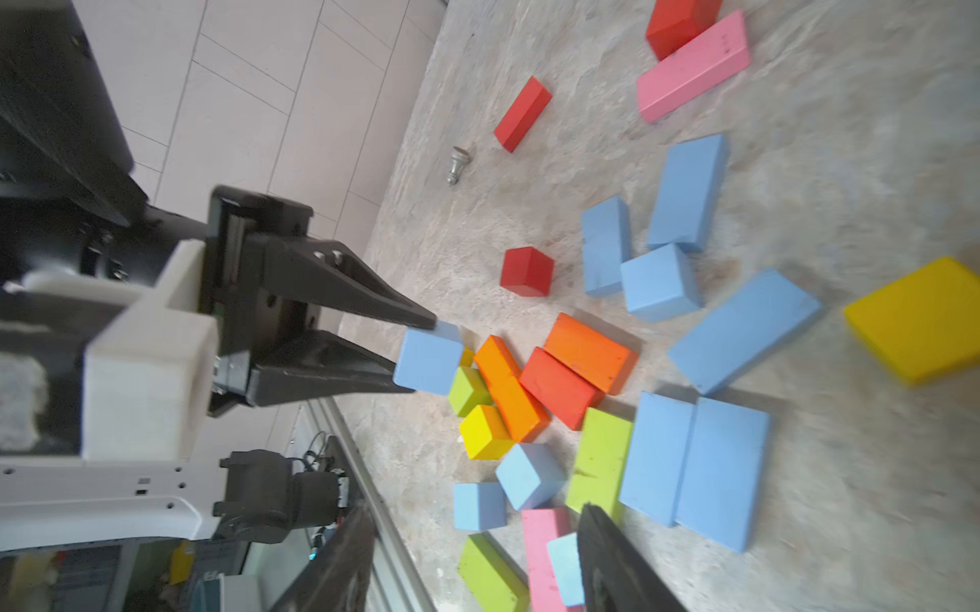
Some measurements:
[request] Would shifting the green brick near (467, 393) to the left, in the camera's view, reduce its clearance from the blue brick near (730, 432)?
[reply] no
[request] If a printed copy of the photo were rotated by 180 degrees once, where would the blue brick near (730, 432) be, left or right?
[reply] left
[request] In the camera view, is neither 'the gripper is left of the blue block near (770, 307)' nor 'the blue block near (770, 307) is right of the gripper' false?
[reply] yes
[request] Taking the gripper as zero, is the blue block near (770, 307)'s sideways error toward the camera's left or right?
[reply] right
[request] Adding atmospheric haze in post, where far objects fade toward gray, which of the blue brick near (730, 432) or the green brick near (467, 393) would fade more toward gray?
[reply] the green brick
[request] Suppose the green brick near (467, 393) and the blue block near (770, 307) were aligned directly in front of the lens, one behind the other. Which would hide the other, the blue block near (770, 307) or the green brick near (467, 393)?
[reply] the blue block
